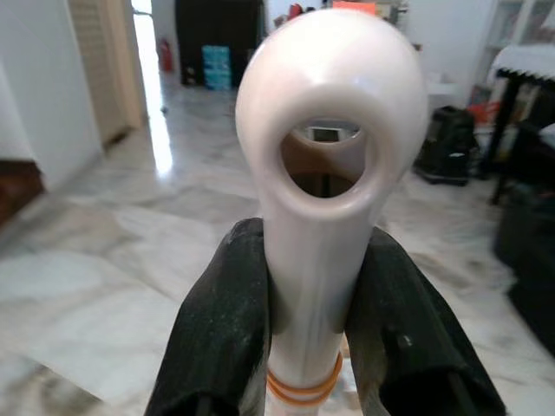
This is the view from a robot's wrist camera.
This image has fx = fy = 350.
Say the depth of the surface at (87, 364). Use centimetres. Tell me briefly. It's roughly 88.8 cm from the lens.
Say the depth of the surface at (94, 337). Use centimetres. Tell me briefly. Close to 94.9 cm.
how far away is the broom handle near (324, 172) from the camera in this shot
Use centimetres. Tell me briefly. Looks like 6.7 cm.
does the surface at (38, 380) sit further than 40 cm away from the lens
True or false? true
